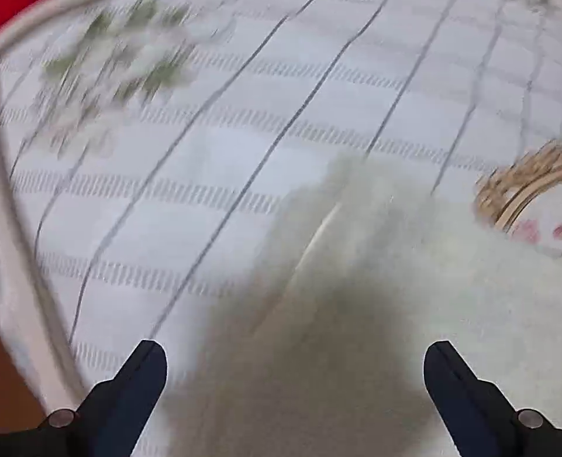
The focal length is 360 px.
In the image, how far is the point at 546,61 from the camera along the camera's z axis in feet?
0.916

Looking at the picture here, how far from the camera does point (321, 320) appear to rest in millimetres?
202

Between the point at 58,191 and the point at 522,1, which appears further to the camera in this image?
the point at 522,1

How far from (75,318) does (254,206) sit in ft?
0.441

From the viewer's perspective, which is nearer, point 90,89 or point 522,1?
point 90,89

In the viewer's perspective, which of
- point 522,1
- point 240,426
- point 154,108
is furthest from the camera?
point 522,1

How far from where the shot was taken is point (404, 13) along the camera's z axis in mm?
271

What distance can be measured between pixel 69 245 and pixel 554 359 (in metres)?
0.361

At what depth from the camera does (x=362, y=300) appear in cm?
20.6

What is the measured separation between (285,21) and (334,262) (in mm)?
197

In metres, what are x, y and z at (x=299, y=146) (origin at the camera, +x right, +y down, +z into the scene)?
(0.011, -0.052, 0.221)

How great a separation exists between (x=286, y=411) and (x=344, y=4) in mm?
319

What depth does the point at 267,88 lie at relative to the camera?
0.232 m

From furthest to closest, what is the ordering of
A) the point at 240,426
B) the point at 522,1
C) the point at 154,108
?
the point at 522,1 > the point at 154,108 > the point at 240,426

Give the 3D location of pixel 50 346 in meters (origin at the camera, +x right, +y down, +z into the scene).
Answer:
(-0.153, 0.076, 0.189)

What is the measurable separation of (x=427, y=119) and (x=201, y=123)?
159 millimetres

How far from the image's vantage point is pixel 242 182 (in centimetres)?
21.4

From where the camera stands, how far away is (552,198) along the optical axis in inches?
9.24

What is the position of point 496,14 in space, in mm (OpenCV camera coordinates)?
(232, -239, 287)

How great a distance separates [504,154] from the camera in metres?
0.238

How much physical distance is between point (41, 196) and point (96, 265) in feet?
0.243

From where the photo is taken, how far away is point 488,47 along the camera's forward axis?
0.272m
